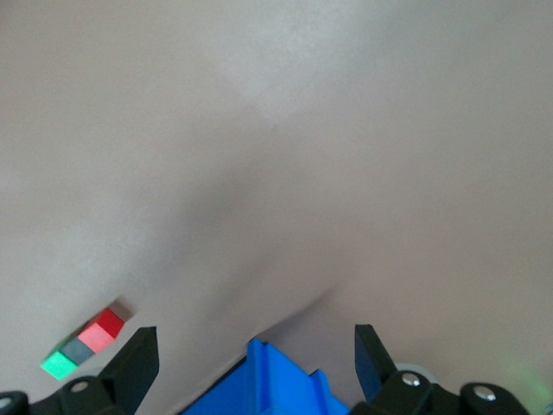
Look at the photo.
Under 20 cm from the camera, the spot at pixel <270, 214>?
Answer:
no
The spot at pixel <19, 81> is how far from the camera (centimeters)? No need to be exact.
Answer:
38
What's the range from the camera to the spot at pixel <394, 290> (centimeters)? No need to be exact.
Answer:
49
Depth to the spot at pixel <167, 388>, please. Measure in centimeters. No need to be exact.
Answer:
52
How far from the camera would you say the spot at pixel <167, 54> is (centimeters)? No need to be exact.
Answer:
38
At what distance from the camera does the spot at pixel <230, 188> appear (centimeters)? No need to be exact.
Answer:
43
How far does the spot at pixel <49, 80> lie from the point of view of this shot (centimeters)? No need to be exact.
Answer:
38
